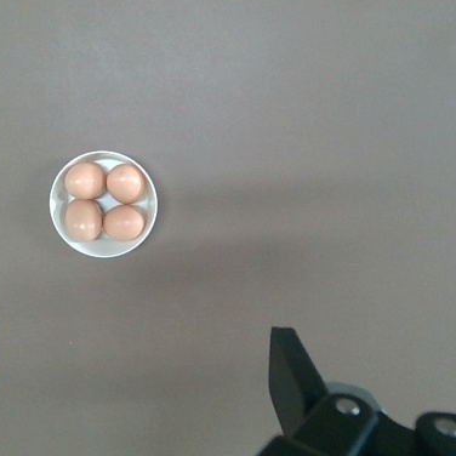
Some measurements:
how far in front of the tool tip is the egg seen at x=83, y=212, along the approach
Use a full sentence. Along the tool axis, the egg seen at x=83, y=212 sits beyond the tool tip by 35.4 cm.
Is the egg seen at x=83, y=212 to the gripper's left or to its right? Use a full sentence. With respect to the fingers, the egg seen at x=83, y=212 is located on the left.
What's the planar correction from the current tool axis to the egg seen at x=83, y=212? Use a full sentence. The alignment correction needed for the egg seen at x=83, y=212 in the tool frame is 7.9 cm left and 3.2 cm down.
